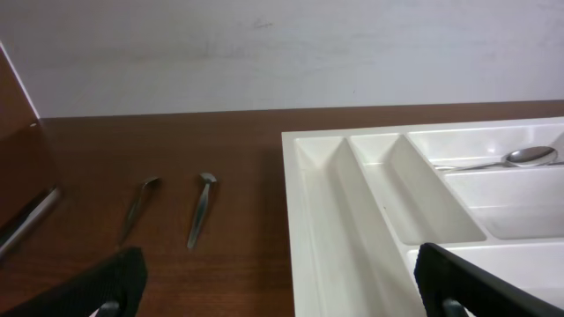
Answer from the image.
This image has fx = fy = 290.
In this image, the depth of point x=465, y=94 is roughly 24in.
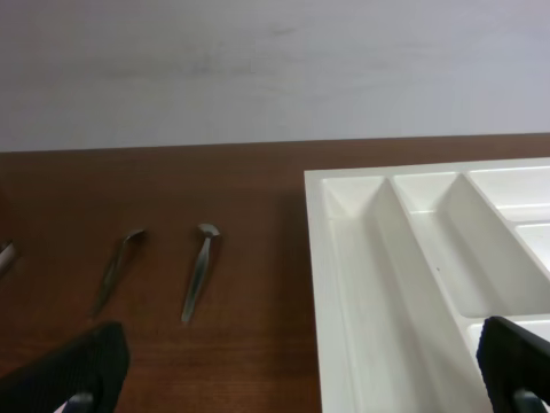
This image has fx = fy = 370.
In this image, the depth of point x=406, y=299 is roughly 13in.
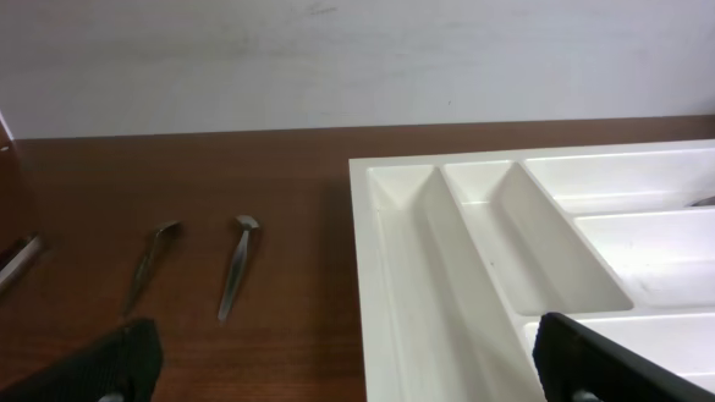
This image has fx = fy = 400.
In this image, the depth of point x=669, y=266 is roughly 14in.
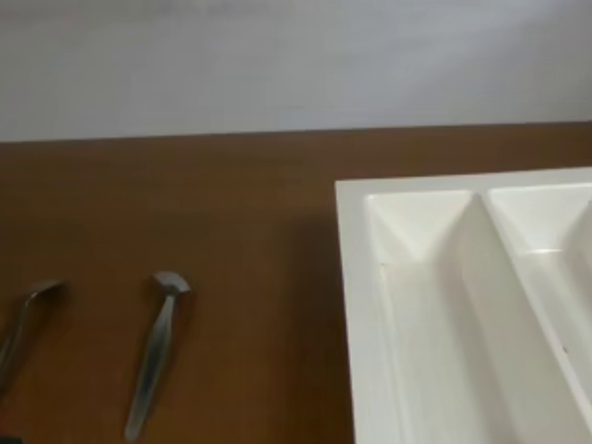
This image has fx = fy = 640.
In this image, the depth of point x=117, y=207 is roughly 21in.
